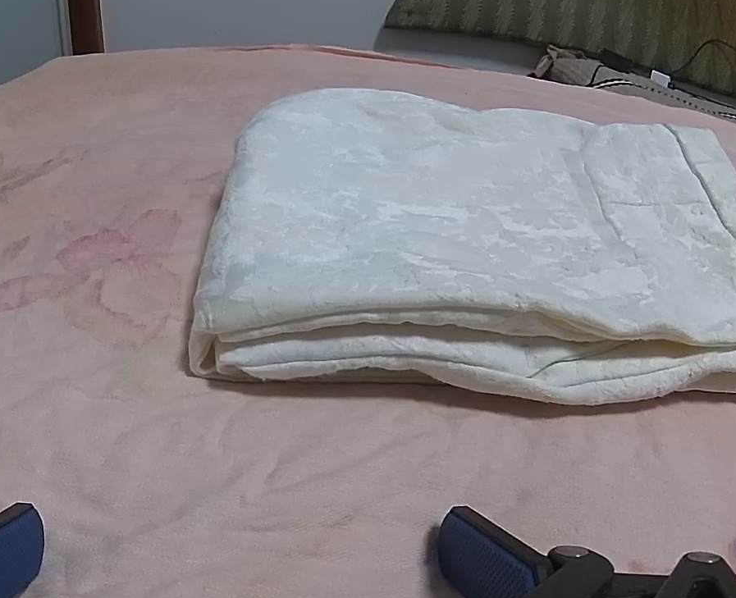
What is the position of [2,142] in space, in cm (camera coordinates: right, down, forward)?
(-24.6, -11.7, 36.0)

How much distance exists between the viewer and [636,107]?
2.238 ft

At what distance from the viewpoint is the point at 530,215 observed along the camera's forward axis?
0.268 meters

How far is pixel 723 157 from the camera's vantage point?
0.313 m

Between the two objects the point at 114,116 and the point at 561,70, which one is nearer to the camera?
the point at 114,116

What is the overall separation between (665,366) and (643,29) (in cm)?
149.5

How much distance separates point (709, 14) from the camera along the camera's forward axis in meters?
1.301

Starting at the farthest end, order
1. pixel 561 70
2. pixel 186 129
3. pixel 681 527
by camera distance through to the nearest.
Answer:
pixel 561 70 > pixel 186 129 > pixel 681 527

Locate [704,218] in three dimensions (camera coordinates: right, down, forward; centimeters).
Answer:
(17.3, -4.4, 27.6)

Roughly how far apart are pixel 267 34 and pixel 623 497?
5.035 feet

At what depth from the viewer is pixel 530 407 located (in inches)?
7.49

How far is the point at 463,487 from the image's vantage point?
0.160m

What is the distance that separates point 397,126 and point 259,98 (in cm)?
23.1

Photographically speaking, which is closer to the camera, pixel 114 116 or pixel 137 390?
pixel 137 390

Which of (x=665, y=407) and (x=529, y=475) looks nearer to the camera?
(x=529, y=475)

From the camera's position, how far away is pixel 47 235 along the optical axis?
253 mm

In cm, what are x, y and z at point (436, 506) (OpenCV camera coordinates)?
(1.9, 5.4, 15.4)

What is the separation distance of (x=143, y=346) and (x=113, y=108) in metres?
0.332

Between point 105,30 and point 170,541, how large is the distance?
66.10 inches

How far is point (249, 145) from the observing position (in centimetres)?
25.5

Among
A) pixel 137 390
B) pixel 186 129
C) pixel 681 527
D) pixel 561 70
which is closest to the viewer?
pixel 681 527

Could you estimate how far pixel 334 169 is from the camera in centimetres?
25.8

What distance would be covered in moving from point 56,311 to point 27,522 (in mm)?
112
